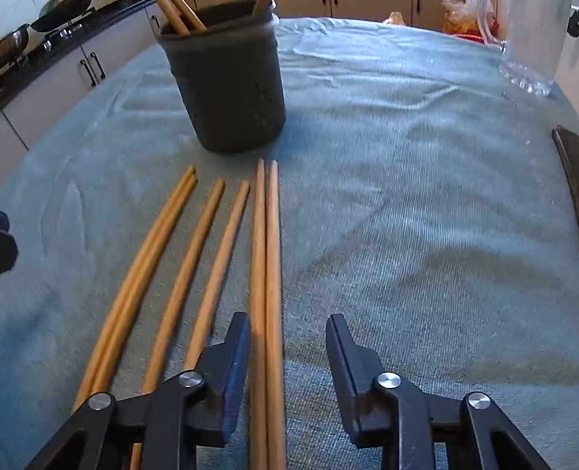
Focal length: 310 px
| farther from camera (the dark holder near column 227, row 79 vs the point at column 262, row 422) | dark holder near column 227, row 79 |
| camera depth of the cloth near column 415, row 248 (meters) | 0.156 |
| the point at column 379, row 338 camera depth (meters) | 0.131 |
